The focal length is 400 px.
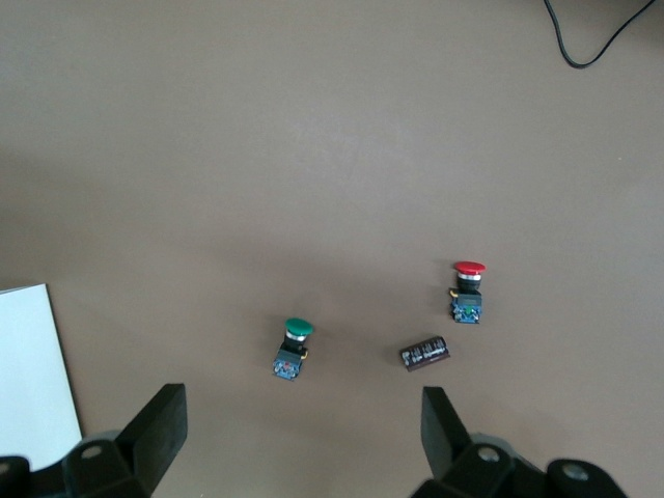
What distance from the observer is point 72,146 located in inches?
21.65

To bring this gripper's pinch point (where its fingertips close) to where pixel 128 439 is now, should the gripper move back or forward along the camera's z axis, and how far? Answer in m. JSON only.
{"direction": "back", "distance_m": 0.050}

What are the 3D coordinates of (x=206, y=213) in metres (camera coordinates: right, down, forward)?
(-0.176, -0.052, 0.553)

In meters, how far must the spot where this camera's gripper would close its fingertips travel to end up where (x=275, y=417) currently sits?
0.468

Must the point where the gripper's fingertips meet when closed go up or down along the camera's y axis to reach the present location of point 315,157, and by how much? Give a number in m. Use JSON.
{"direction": "up", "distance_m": 0.185}

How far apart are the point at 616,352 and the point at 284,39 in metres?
0.618

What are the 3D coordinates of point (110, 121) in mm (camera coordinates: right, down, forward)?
(-306, -176, 544)

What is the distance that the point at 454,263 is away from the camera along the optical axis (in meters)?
0.546

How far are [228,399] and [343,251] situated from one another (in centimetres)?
27.7

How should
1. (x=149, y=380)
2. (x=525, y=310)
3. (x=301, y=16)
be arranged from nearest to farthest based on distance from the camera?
(x=301, y=16) < (x=525, y=310) < (x=149, y=380)

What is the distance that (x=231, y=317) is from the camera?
570 millimetres

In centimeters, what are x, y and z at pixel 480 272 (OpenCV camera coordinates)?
(19.9, 3.0, 54.6)

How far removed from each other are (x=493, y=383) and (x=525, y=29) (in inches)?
18.63

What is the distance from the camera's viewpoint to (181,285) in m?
0.568

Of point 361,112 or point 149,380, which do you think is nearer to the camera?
point 361,112

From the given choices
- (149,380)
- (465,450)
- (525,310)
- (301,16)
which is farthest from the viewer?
(149,380)

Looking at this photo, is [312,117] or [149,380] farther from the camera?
[149,380]

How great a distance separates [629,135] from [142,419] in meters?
0.624

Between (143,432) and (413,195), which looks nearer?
(143,432)

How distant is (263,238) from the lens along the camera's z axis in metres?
0.554

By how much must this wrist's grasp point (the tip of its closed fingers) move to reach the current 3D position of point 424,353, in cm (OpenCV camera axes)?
(13.3, 7.9, 37.8)

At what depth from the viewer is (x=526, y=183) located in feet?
1.734

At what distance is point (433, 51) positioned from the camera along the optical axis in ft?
1.685

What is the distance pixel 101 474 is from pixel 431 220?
19.28 inches

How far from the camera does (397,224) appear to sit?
543 millimetres

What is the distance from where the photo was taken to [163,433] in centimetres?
12.9

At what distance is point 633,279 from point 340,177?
41.9 cm
